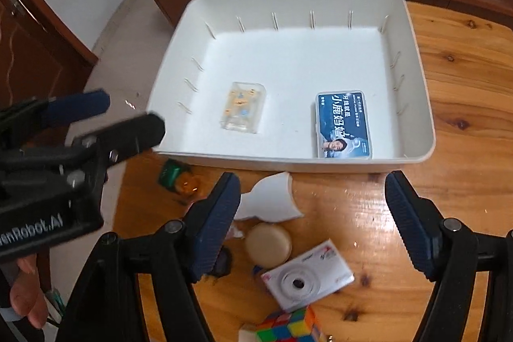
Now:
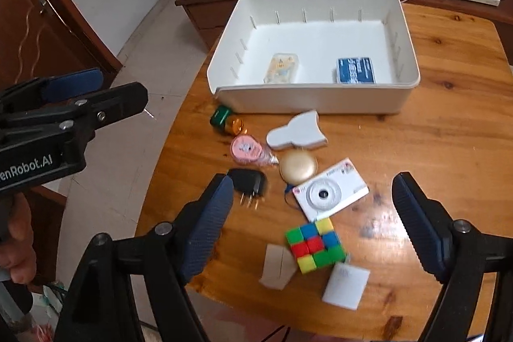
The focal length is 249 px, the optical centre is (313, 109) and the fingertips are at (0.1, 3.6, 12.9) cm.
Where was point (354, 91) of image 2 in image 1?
[340, 165]
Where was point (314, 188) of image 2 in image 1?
[287, 276]
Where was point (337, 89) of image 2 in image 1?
[318, 163]
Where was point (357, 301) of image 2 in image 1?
out of view
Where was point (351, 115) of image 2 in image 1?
[334, 174]
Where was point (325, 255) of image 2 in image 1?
out of view
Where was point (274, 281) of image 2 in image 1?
out of view
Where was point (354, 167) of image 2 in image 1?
[336, 251]
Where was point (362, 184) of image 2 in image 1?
[347, 271]
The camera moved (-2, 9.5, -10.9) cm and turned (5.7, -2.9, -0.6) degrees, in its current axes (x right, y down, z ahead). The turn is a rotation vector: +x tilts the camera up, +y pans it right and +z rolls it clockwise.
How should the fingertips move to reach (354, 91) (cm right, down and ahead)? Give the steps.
In image 1: (340, 165)
Lens distortion: small
Corrected for the turn = (340, 165) rotated by (-5.7, 2.9, 0.6) degrees = (353, 193)
Shift in y = 193 - 91 = 102 px
Pixels from centre = 193 - 109 = 84 px
Depth = (focal length × move down - pixels from centre × move ahead) / shift = (249 × 9.5 - 84 × (-10.9)) / 102 = (2365.5 - (-915.6)) / 102 = 3281.1 / 102 = 32.2 cm
Right of the camera = (x - centre x) × depth / focal length = (354 - 313) × 32.2 / 249 = 5.3 cm
Down from the camera = (y - centre y) × depth / focal length = (91 - 109) × 32.2 / 249 = -2.3 cm
From the fingertips = (right, down, depth) - fingertips = (5.3, -2.3, 32.2) - (0.1, 3.6, 12.9) = (5.2, -5.9, 19.3) cm
Between the fingers? no
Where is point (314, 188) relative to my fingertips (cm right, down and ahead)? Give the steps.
In image 1: (287, 276)
Lens distortion: too large to triangulate
Estimated depth ≈ 31.2 cm
Right of the camera ≈ 0.0 cm
Down from the camera ≈ 10.1 cm
From the fingertips = (right, down, depth) - fingertips = (0.0, 10.1, 31.2) - (0.1, 3.6, 12.9) = (-0.1, 6.5, 18.3) cm
Between the fingers? no
